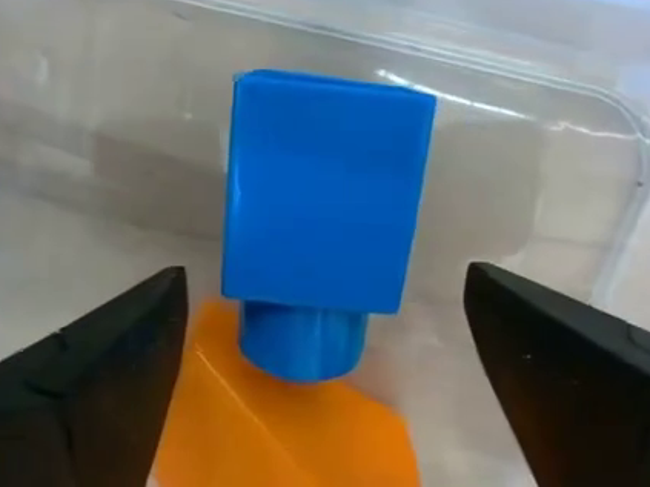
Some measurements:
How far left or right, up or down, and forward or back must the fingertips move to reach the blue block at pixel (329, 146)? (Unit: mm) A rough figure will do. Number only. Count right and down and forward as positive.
[-4, -36, -15]
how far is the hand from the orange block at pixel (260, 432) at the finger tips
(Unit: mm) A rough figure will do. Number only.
33
